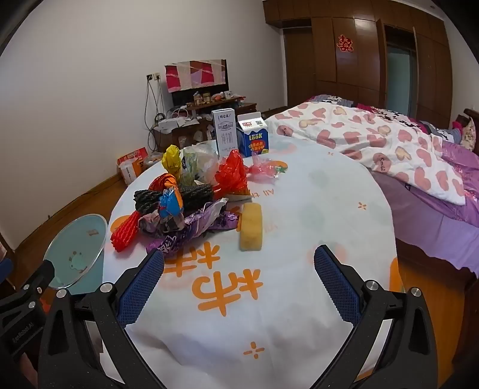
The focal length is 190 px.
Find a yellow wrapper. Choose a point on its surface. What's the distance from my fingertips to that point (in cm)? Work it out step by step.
Where the fingertips would meet: pixel (238, 247), depth ≈ 12.9 cm
Yellow wrapper: pixel (171, 160), depth ≈ 27.0 cm
Ahead = object depth − fingertip depth = 27.0 − 12.9 = 14.1 cm
Right of the fingertips ≈ -10.2 cm
Down from the fingertips ≈ -9.3 cm
Total distance = √(ahead² + right² + down²) = √(14.1² + (-10.2)² + (-9.3)²) = 19.7 cm
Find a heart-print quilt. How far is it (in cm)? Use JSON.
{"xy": [374, 140], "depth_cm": 69.6}
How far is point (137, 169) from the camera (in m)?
1.615
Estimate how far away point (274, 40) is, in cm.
282.2
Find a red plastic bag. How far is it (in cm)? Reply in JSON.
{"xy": [232, 175], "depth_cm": 28.8}
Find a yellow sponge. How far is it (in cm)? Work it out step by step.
Position in the image: (251, 227)
Opposite edges: (241, 226), (262, 227)
Apparent span = √((262 − 241)² + (227 − 226)²) = 21 px
Physical span ≈ 2.8 cm
Depth = focal length × physical span / apparent span = 190 × 2.8 / 21 = 25.3 cm
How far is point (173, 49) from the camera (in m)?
1.652
